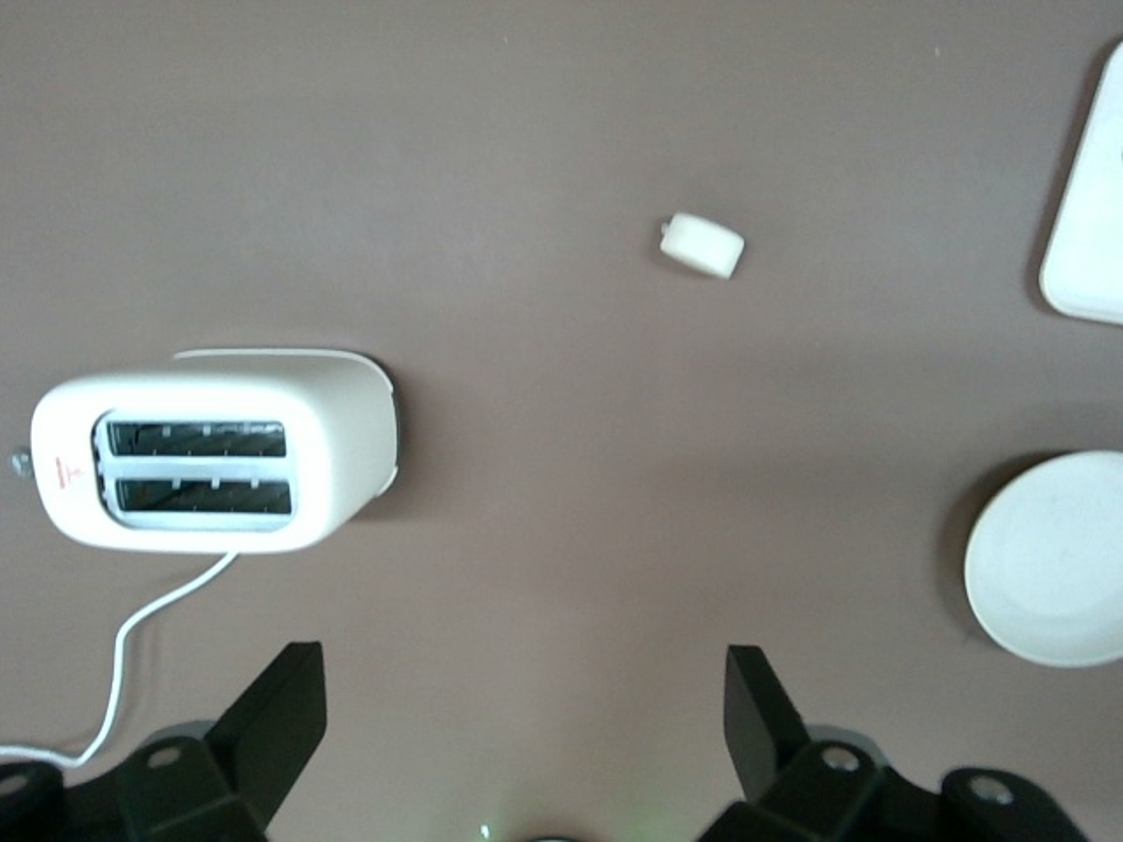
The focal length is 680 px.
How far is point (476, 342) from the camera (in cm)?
60.1
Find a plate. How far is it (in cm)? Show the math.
Position in the image: (1043, 574)
Endpoints: (1044, 463), (1044, 663)
Size in the image = 663 - 463 = 200 px
Actual size ≈ 18.5 cm
Distance from the camera = focal length * actual size / size in the image = 680 * 18.5 / 200 = 62.9 cm
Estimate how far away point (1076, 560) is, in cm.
61.3
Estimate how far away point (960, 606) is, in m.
0.630
